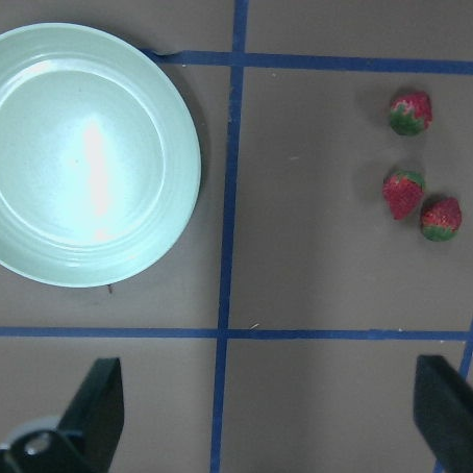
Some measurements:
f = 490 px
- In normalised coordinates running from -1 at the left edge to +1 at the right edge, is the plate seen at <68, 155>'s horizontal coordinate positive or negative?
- negative
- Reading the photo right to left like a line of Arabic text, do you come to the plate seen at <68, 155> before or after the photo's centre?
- after
